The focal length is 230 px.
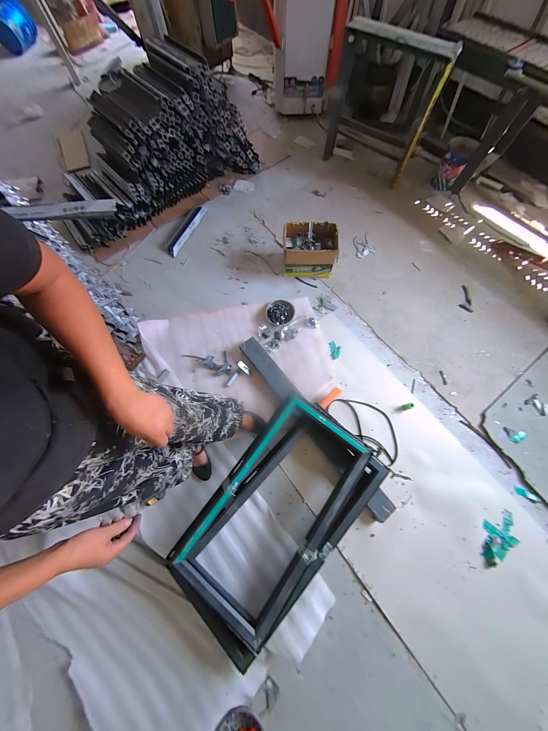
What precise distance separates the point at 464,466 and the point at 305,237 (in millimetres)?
1592

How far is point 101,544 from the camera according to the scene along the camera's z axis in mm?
398

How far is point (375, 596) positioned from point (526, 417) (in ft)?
4.097

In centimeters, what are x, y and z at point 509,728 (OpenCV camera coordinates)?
(92.7, 143.2, 90.7)

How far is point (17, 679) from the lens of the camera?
899 millimetres

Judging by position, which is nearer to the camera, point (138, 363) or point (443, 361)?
point (138, 363)

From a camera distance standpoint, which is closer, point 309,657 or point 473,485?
point 309,657

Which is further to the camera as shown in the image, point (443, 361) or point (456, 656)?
point (443, 361)

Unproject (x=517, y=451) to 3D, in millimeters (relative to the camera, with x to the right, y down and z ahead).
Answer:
(1315, 463, 1242)

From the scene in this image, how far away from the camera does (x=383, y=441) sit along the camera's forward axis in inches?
48.84

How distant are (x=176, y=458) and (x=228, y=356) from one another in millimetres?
653

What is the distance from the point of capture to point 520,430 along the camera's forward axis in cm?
127.0

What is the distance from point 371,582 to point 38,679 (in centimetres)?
141.4

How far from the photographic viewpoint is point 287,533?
1100mm

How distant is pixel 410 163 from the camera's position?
2.003 m

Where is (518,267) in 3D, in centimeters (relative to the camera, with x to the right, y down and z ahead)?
(175.5, -70.0, 165.2)

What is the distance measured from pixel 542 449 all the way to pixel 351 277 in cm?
145.3

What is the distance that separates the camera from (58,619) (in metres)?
0.996

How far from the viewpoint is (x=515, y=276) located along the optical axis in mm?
1641

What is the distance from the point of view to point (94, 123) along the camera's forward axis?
1.423 metres

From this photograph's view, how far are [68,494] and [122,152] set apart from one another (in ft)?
6.256
